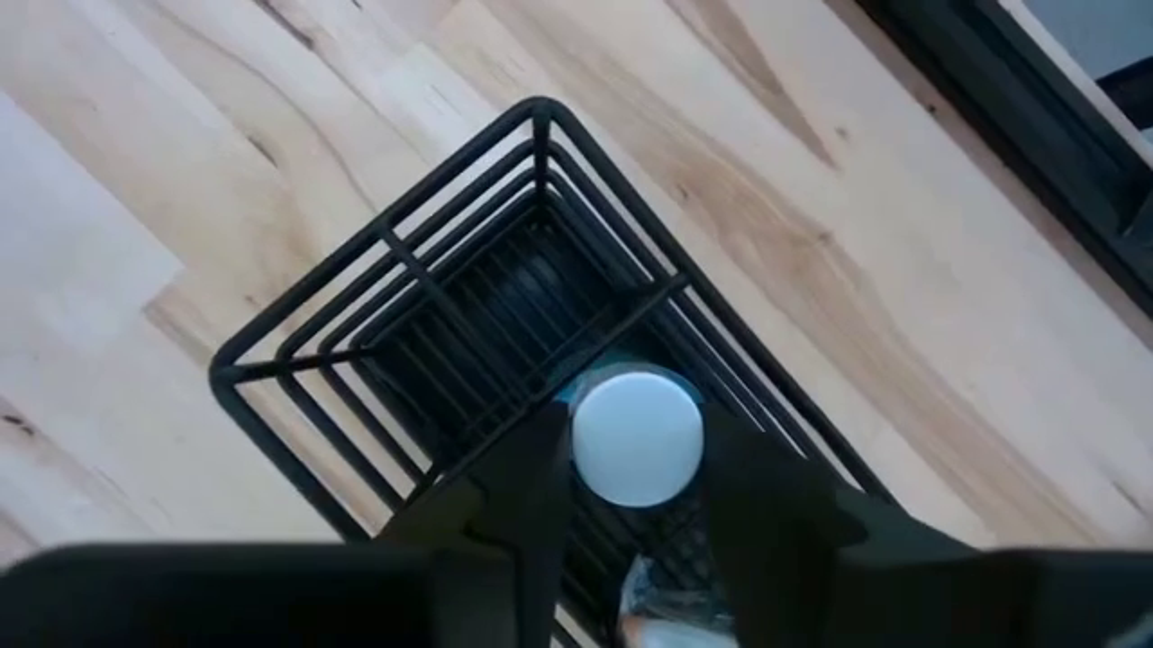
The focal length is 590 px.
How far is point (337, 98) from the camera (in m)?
0.194
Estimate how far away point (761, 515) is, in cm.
7.3
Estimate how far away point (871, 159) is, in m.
0.204
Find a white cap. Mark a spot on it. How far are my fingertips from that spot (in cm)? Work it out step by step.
Where the fingertips would meet: at (633, 425), depth: about 10.9 cm
White cap: at (638, 441), depth: about 9.6 cm
Ahead = object depth - fingertip depth = 9.6 - 10.9 = -1.3 cm
Right of the fingertips: about 0.0 cm
Down from the fingertips: about 0.0 cm
Straight-line distance = sqrt(ahead^2 + right^2 + down^2) = sqrt((-1.3)^2 + 0.0^2 + 0.0^2) = 1.3 cm
